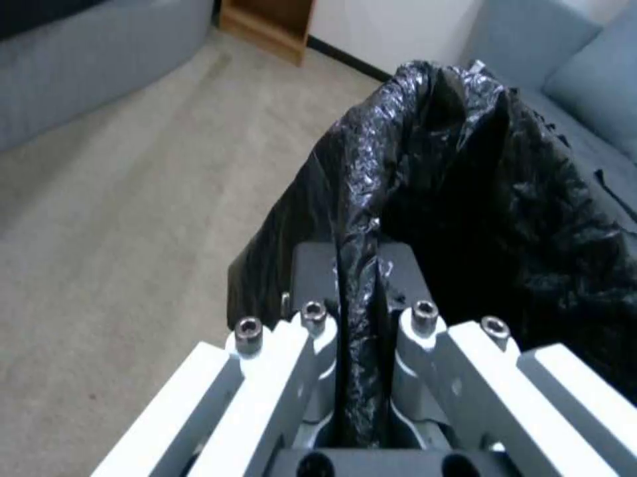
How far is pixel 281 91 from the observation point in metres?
1.30

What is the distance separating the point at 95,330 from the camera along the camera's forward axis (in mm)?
504

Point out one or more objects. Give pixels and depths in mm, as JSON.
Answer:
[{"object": "black bag", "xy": [464, 197], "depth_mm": 190}]

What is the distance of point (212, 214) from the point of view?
29.41 inches

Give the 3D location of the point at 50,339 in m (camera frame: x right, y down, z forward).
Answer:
(-0.396, 0.112, 0.473)

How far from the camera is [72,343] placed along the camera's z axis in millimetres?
480

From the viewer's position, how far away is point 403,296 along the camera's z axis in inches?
3.66

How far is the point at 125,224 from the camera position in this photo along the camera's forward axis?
0.65 m

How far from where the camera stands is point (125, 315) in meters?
0.54

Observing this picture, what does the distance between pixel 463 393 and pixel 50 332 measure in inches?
23.53

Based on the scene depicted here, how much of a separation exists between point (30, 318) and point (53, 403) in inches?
4.66

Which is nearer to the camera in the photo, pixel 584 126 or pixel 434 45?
pixel 584 126

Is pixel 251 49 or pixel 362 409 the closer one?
pixel 362 409

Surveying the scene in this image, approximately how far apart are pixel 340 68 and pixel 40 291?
1554 millimetres

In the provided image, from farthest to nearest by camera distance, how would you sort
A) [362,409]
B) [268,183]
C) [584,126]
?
[584,126]
[268,183]
[362,409]

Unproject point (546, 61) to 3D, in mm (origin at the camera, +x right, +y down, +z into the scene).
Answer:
(1147, -667, 1620)

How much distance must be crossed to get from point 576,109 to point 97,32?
179.3 cm

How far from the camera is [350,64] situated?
184.5 cm
